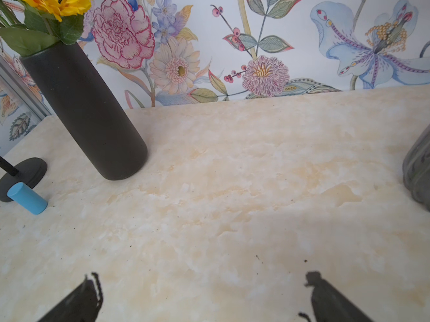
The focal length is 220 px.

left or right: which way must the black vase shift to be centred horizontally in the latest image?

right

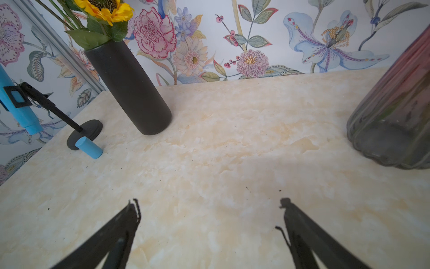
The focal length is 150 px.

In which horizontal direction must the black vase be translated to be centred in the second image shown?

right

